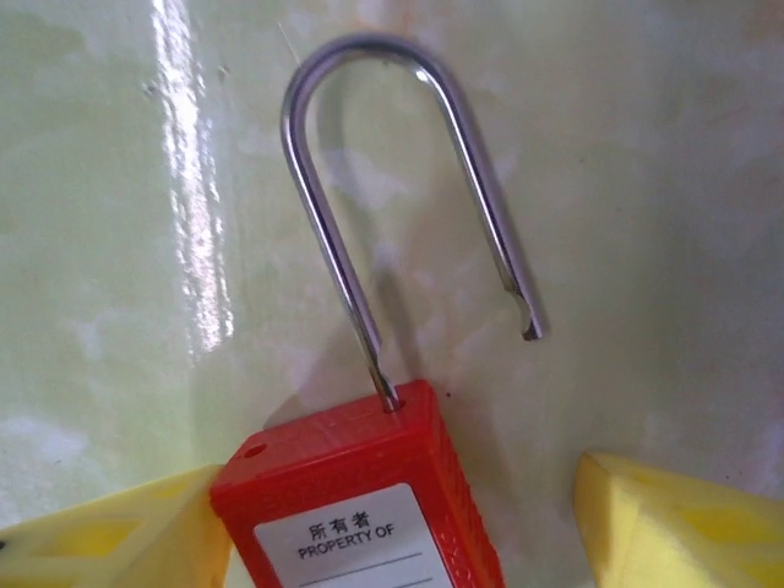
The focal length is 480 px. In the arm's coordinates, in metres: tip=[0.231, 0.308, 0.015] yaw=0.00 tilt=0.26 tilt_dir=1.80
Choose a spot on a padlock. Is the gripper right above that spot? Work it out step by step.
Padlock: pixel (349, 495)
Going straight down, the gripper lands at: (404, 481)
Error right in the image ≈ -0.008 m
Error up in the image ≈ 0.008 m, after correcting for the viewing angle (in raw pixels, the point is below the landing spot)
Image right, in the arm's axes = (cos(yaw), sin(yaw)) = (cos(0.00), sin(0.00)) = (1.000, 0.000)
Image up, in the arm's axes = (-sin(yaw), cos(yaw)) = (0.000, 1.000)
Move = error right × image right + error up × image up = -0.008 × (1.000, 0.000) + 0.008 × (0.000, 1.000) = (-0.008, 0.008) m
New position = tip + move = (0.231, 0.308) + (-0.008, 0.008) = (0.223, 0.316) m
Distance to move = √((-0.008)² + 0.008²) = 0.011 m
Lined up (within 0.02 m)? 0.011 < 0.02, so yes
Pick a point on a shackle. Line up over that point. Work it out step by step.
Shackle: pixel (376, 45)
Going straight down, the gripper lands at: (404, 481)
Error right in the image ≈ -0.003 m
Error up in the image ≈ 0.079 m
Image right, in the arm's axes = (cos(yaw), sin(yaw)) = (cos(0.00), sin(0.00)) = (1.000, 0.000)
Image up, in the arm's axes = (-sin(yaw), cos(yaw)) = (0.000, 1.000)
Move = error right × image right + error up × image up = -0.003 × (1.000, 0.000) + 0.079 × (0.000, 1.000) = (-0.003, 0.079) m
New position = tip + move = (0.231, 0.308) + (-0.003, 0.079) = (0.228, 0.387) m
Distance to move = √((-0.003)² + 0.079²) = 0.079 m
Lined up already (within 0.02 m)? 0.079 ≥ 0.02, so no
